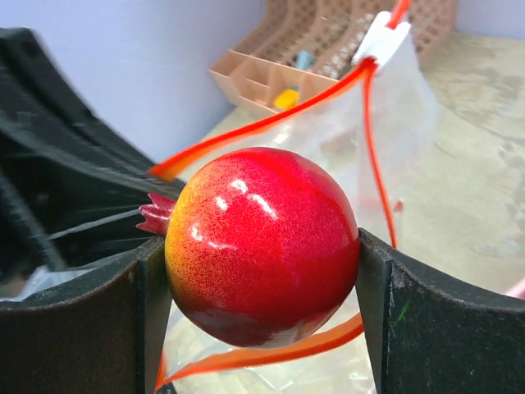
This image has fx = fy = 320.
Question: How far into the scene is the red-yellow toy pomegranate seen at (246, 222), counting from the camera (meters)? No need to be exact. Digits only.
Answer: 0.10

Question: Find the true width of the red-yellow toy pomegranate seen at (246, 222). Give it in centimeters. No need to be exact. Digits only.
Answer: 7

